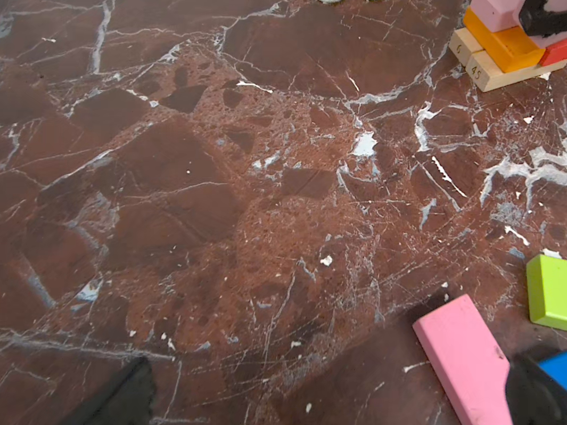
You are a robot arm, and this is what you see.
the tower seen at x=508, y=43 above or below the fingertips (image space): Above.
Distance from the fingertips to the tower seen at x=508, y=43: 9.4 inches.
